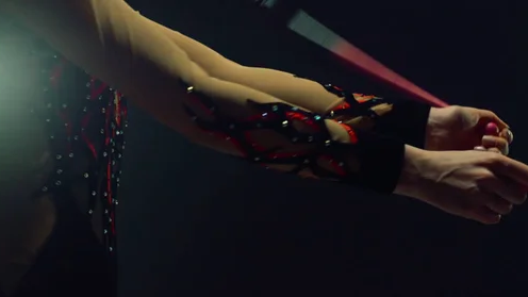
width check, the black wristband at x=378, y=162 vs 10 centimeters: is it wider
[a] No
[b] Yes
a

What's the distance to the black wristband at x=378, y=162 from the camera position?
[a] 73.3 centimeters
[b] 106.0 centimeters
b

